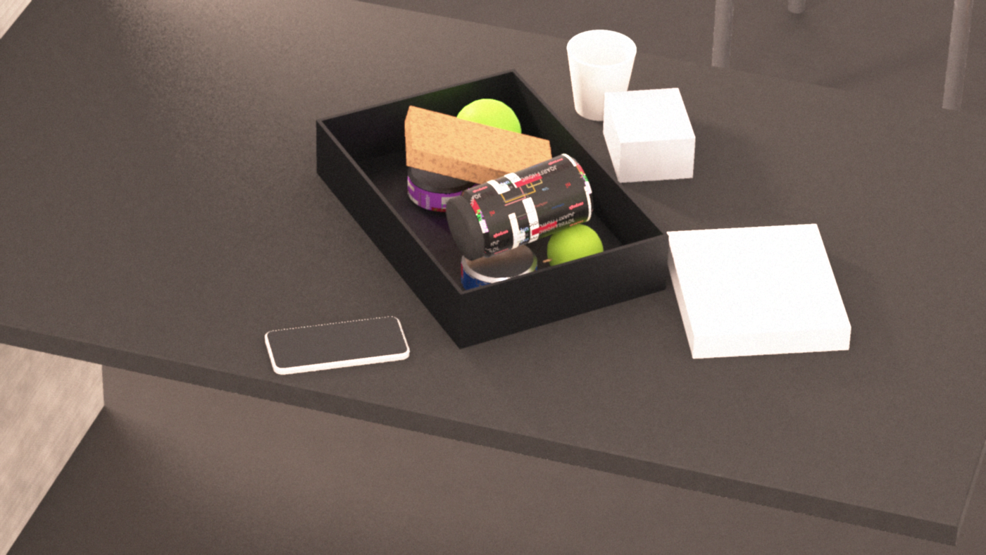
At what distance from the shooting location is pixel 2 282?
3.927 metres

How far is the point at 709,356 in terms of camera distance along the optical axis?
3.838 meters

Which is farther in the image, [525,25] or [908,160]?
[525,25]

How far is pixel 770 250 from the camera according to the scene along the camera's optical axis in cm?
395.1

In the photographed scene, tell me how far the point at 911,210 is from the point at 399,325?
643mm

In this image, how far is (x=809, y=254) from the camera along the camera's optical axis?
3.946 m

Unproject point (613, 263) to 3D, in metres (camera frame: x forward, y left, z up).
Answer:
(3.880, -0.134, 0.015)

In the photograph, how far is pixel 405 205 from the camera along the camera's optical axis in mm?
4060

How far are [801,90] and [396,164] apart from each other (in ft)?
1.721

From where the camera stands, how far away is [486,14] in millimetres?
5848

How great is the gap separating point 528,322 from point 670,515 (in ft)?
3.267

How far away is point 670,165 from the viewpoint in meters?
4.106

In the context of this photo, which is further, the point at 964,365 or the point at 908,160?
the point at 908,160

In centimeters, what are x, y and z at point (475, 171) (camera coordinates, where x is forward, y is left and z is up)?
(394.5, 2.0, 12.0)

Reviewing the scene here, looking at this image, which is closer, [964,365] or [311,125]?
[964,365]

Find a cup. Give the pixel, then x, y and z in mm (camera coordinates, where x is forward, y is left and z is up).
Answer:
(598, 69), at (4159, -126, 248)

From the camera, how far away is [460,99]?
4150 millimetres

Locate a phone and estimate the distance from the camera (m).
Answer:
(337,345), 3.831 m

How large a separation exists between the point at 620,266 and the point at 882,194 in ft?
1.285
